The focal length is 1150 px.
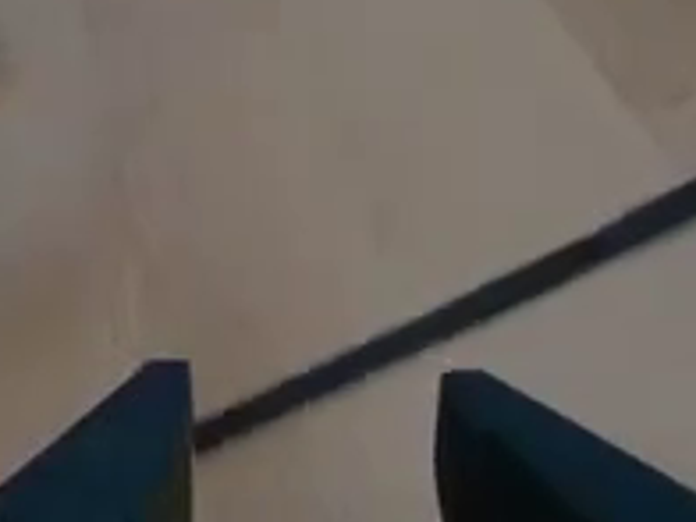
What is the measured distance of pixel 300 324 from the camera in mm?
192

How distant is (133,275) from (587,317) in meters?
0.091

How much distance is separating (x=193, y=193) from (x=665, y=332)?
9.8cm

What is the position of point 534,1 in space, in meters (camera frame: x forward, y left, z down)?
(0.204, -0.031, -0.045)

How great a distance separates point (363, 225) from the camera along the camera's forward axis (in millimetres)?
196

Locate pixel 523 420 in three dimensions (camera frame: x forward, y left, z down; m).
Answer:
(0.097, -0.014, 0.013)

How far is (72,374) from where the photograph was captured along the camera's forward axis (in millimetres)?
213

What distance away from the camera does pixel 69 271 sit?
22.9 cm

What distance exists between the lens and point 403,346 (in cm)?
18.0

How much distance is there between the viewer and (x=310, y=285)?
7.67 inches

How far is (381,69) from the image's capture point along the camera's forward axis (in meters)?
0.215

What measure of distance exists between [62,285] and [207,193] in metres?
0.036

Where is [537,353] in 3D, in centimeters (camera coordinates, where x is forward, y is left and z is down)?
(16.8, -2.6, 1.3)

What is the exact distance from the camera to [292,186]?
209 millimetres

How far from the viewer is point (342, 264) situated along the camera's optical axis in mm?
194
